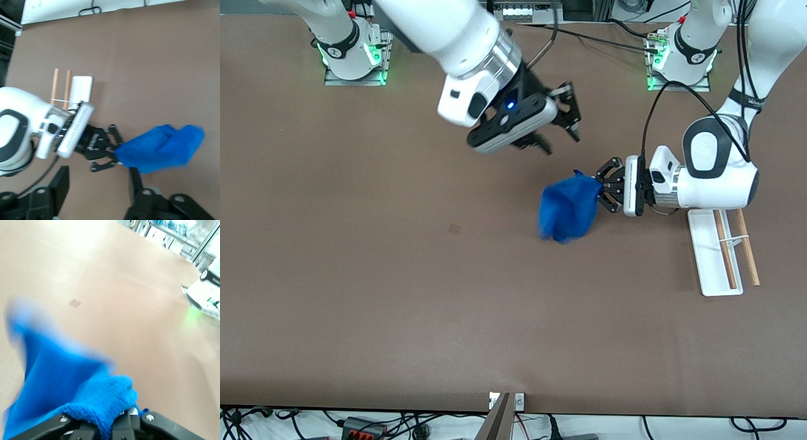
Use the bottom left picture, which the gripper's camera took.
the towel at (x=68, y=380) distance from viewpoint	16.9 cm.
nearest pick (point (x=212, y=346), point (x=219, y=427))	Point (x=219, y=427).
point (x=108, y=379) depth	13.0 cm.
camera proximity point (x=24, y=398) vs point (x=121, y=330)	Point (x=24, y=398).
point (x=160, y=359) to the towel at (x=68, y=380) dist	34.2 cm.
